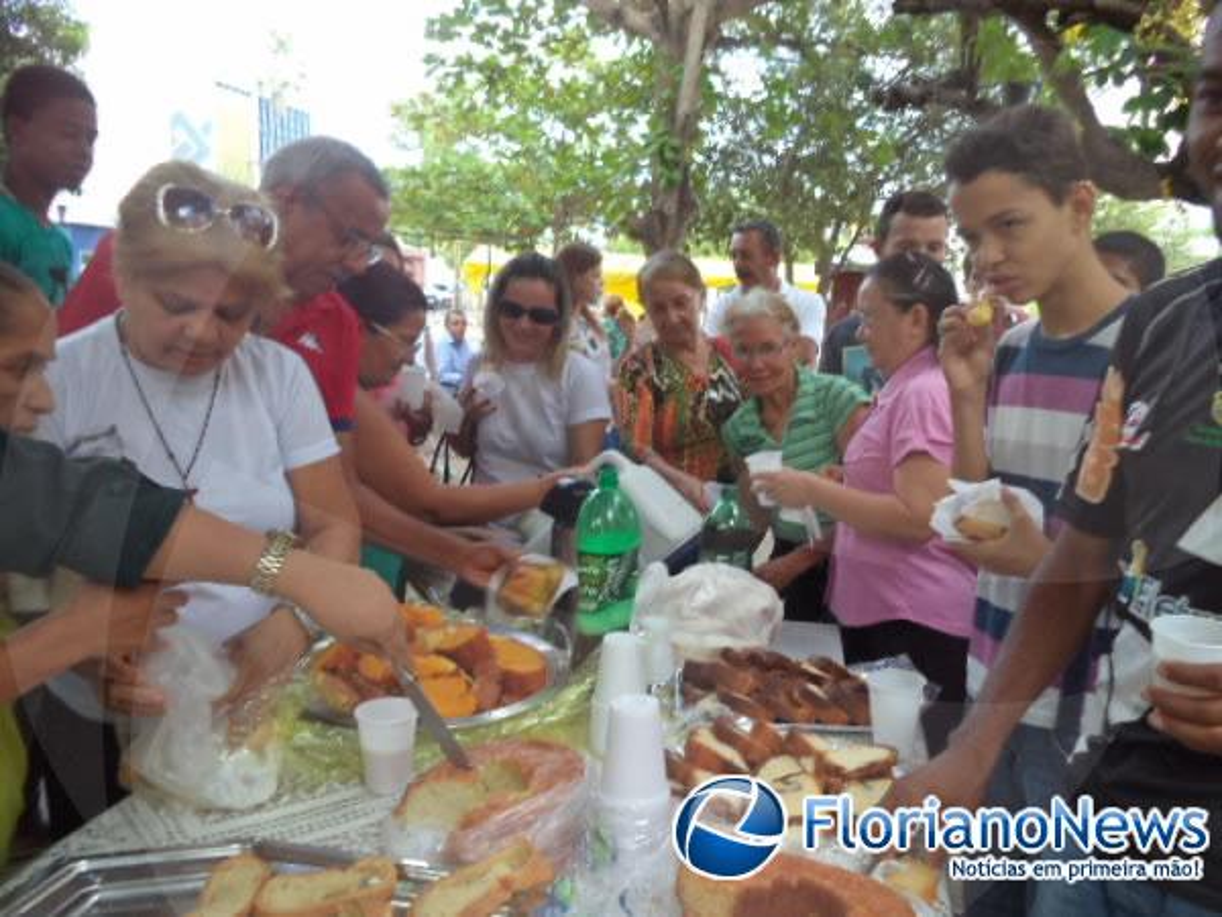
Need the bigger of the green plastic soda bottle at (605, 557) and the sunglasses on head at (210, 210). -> green plastic soda bottle
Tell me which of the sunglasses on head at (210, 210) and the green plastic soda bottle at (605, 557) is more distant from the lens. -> green plastic soda bottle
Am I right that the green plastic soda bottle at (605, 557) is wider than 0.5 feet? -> No.
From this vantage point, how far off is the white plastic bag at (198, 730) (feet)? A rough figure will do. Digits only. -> 4
